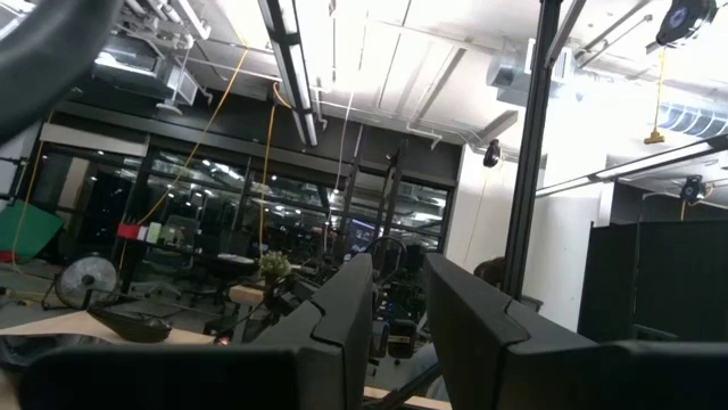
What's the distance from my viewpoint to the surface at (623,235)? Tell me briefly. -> The range from the camera to the surface at (623,235) is 2214 mm.
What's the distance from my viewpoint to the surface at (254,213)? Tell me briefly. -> The range from the camera to the surface at (254,213) is 4538 mm.
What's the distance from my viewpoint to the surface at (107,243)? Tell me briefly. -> The range from the camera to the surface at (107,243) is 4396 mm.
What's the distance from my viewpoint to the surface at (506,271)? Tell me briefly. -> The range from the camera to the surface at (506,271) is 790 mm.
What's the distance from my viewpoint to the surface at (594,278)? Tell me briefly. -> The range from the camera to the surface at (594,278) is 2416 mm.
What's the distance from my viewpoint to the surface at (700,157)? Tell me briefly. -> The range from the camera to the surface at (700,157) is 2272 mm.
